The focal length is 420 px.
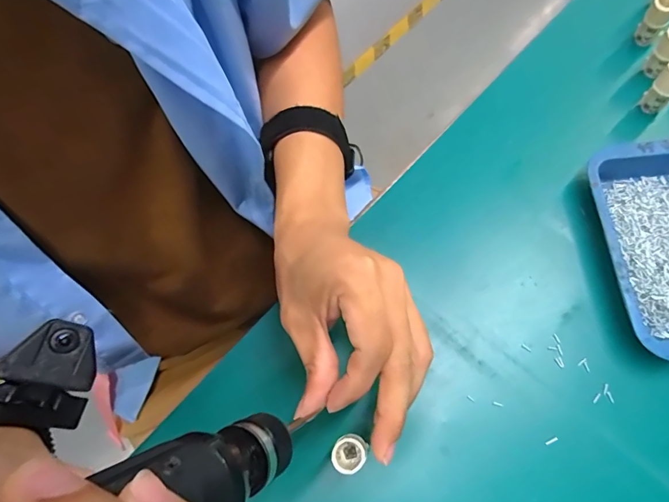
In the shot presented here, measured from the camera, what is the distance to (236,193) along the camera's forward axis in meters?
0.34

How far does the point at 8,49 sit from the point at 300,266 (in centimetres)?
15.1

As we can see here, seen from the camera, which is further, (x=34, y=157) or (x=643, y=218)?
(x=643, y=218)

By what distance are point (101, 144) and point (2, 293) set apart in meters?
0.11

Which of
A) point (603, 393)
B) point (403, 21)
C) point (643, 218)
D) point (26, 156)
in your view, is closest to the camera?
point (26, 156)

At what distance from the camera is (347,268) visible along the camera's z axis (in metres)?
0.20

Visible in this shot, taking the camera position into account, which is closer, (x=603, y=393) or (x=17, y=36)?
(x=17, y=36)

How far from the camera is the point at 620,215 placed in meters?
0.29

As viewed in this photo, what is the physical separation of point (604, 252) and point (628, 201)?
0.05m

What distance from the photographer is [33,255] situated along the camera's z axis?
273 mm

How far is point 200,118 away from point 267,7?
0.08m

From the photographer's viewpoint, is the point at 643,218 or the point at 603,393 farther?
the point at 643,218

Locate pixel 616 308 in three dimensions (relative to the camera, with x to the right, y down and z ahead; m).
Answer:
(0.192, 0.039, 0.261)

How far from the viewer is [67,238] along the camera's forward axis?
274 mm

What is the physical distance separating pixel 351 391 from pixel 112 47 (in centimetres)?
19.8

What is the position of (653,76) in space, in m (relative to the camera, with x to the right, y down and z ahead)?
(0.272, -0.148, 0.335)

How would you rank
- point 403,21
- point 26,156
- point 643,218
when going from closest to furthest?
point 26,156 < point 643,218 < point 403,21

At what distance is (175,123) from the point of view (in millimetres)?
263

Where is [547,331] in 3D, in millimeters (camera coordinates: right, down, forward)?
(150, 57, 274)

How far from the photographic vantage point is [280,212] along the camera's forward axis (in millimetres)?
271

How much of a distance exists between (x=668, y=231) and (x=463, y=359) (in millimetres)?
176

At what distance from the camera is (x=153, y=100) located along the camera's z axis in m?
0.25

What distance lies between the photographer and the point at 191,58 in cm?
22.3
